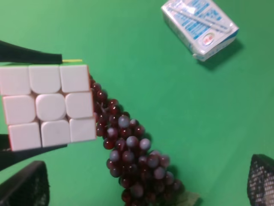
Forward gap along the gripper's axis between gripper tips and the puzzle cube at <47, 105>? Still 2.4 in.
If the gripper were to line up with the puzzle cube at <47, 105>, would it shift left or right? left
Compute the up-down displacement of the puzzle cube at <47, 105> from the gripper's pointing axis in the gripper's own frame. 0.3 in up relative to the gripper axis.
